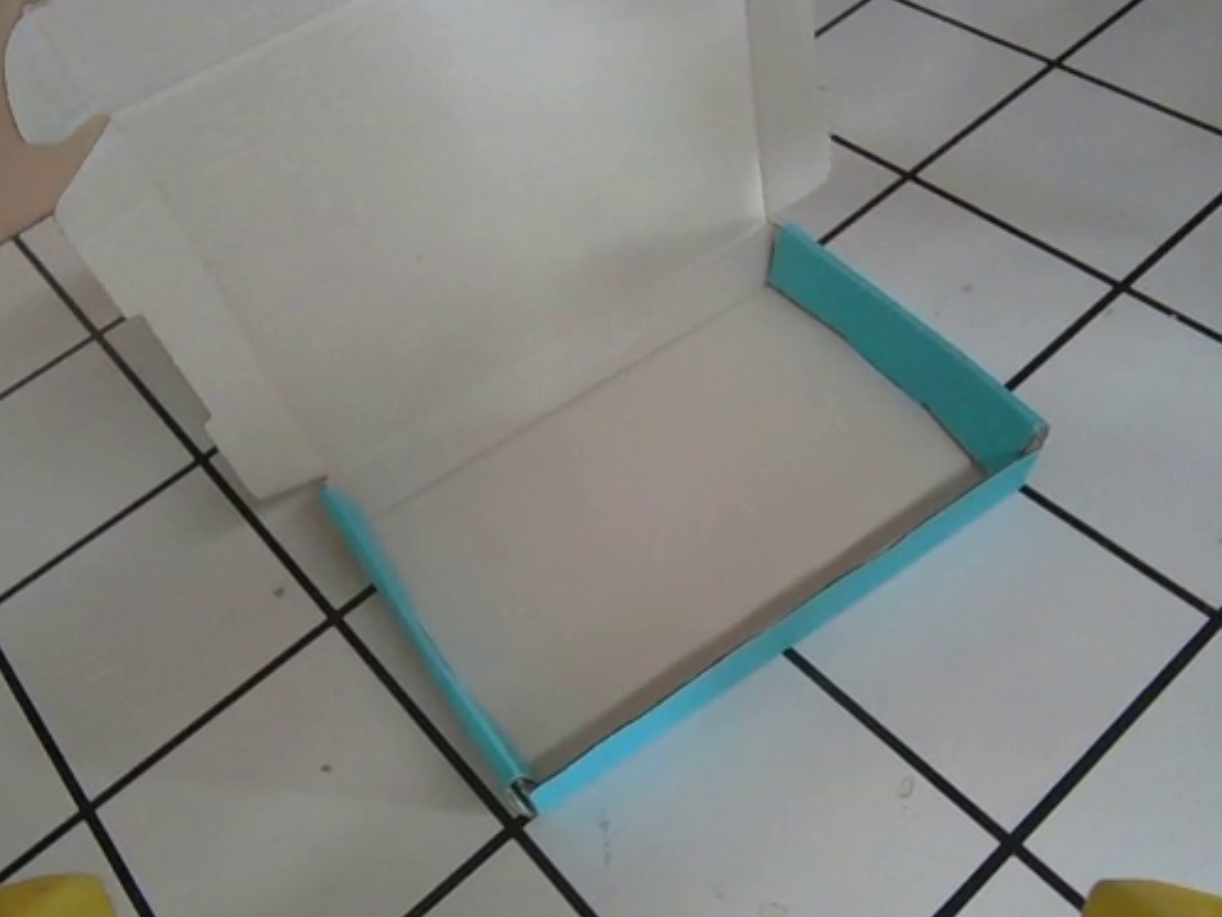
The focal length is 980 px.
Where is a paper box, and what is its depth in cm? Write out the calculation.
Location: (684, 532)
Edges: (224, 454), (811, 54)
Apparent size = √((811 − 224)² + (454 − 54)²) = 710 px
Physical size ≈ 23.1 cm
Distance = focal length × physical size ÷ apparent size = 980 × 23.1 ÷ 710 = 31.9 cm
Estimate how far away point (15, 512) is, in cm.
38.2
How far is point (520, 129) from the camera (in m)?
0.28
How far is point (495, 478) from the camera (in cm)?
35.9
